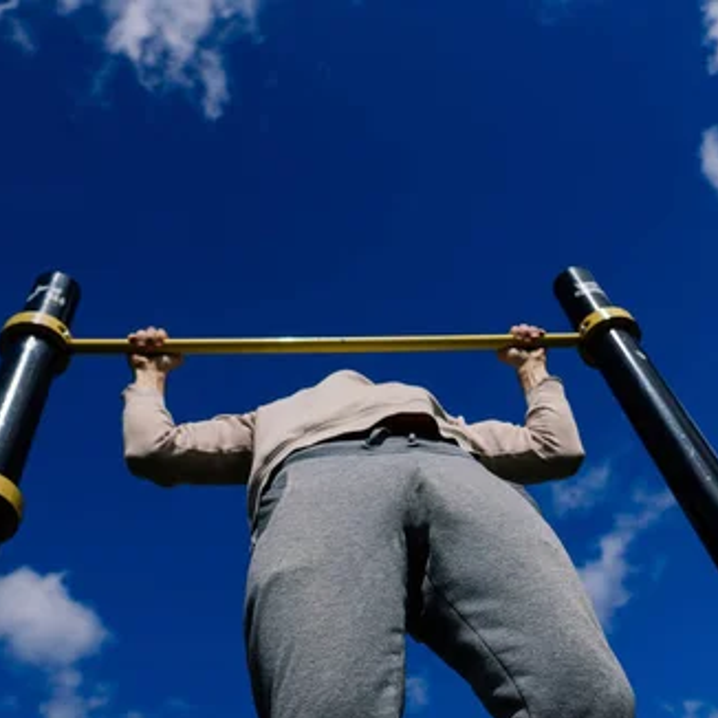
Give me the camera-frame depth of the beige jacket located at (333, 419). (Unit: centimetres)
Estimated at 219.6 centimetres.
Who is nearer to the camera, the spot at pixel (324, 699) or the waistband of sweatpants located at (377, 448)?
It looks like the spot at pixel (324, 699) is nearer.
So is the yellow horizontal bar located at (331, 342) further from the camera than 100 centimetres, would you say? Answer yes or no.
yes
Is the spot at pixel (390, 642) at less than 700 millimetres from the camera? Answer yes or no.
no
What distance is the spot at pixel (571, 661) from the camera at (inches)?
Estimated at 66.2 inches.
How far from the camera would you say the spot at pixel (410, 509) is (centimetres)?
Approximately 191.2 centimetres.
